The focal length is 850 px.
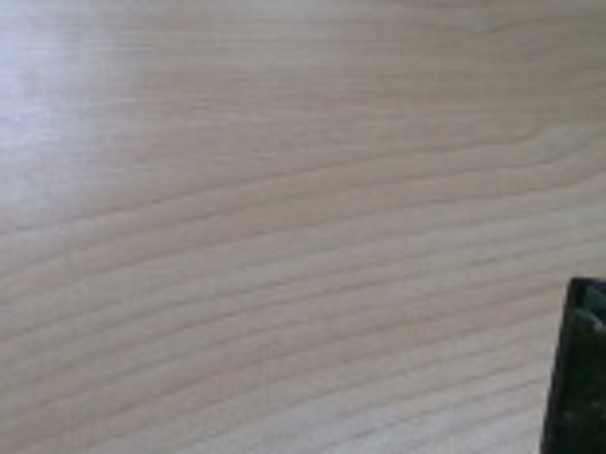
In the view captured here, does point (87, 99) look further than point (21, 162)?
Yes

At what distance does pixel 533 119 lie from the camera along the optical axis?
0.259 meters

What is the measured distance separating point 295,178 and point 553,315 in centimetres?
6.4

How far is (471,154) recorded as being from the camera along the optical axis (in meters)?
0.236

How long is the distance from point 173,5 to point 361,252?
0.329 feet

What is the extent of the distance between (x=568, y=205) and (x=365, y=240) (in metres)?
0.064

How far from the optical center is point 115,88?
0.208m

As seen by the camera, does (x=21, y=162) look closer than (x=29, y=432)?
No

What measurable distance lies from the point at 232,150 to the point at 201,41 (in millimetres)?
47

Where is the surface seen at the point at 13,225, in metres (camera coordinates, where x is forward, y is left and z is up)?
(0.164, 0.058, 0.001)

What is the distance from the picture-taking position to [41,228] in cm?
16.5

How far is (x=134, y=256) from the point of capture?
0.168 meters

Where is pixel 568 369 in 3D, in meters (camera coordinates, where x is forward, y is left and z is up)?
(0.099, -0.028, -0.016)

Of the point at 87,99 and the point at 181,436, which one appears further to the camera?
the point at 87,99

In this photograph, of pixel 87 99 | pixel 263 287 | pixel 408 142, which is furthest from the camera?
pixel 408 142

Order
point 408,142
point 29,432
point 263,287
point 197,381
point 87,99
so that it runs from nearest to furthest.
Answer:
1. point 29,432
2. point 197,381
3. point 263,287
4. point 87,99
5. point 408,142

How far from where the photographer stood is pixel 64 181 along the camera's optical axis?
177 millimetres

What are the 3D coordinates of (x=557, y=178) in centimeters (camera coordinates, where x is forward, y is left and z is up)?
(24.0, -6.4, 1.2)

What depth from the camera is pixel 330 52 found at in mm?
252

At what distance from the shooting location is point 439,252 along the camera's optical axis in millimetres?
201

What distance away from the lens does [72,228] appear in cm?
16.9

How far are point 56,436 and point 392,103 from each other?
0.470ft

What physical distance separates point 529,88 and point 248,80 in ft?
0.297
